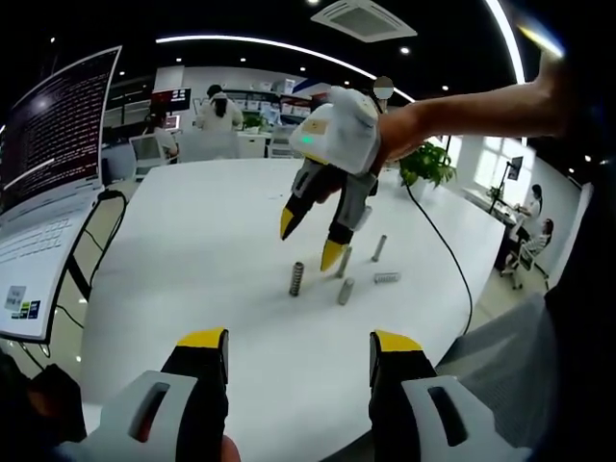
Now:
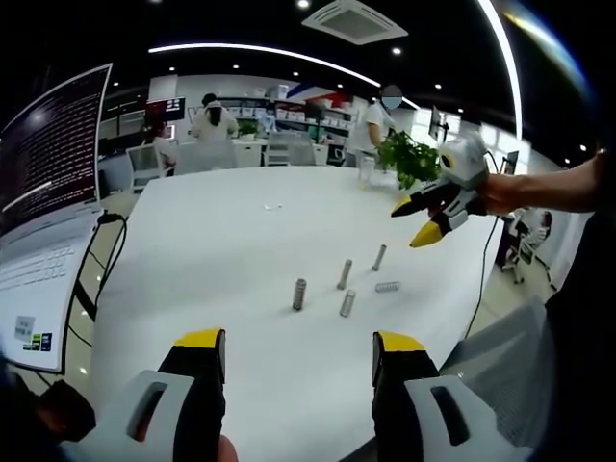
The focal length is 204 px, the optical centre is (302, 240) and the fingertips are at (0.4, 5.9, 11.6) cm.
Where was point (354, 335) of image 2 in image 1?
[351, 324]
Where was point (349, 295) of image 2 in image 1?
[348, 284]
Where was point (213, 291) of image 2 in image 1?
[210, 275]
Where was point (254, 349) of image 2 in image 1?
[249, 334]
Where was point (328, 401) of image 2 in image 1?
[323, 391]
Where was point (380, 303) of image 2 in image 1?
[378, 294]
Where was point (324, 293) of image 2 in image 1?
[322, 279]
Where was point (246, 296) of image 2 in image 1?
[244, 281]
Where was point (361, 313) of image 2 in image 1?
[359, 303]
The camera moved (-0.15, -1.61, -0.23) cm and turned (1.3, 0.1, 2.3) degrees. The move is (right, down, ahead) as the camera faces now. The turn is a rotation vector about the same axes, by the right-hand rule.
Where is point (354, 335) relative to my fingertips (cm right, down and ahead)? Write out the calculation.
In image 1: (351, 324)
Lens distortion: small
Corrected for the turn = (351, 324) rotated by (-1.3, -0.1, -2.3) degrees = (355, 327)
Shift in y = 327 - 335 = -8 px, too small to triangulate
Depth by eye ≈ 26.7 cm
Right of the camera ≈ 7.6 cm
Down from the camera ≈ 13.9 cm
From the fingertips = (right, down, depth) - fingertips = (7.6, 13.9, 26.7) - (0.4, 5.9, 11.6) = (7.2, 8.0, 15.1) cm
If I closed now, would that point be between the fingertips? no
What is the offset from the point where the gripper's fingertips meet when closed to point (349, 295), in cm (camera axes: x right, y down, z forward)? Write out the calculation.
In image 1: (348, 284)
Lens distortion: small
Corrected for the turn = (348, 284) rotated by (-1.3, -0.1, -2.3) degrees = (350, 287)
Shift in y = 287 - 295 = -8 px, too small to triangulate
Depth by eye ≈ 30.9 cm
Right of the camera ≈ 7.5 cm
Down from the camera ≈ 8.8 cm
From the fingertips = (right, down, depth) - fingertips = (7.5, 8.8, 30.9) - (0.4, 5.9, 11.6) = (7.1, 2.9, 19.3) cm
If I closed now, would that point be between the fingertips? no
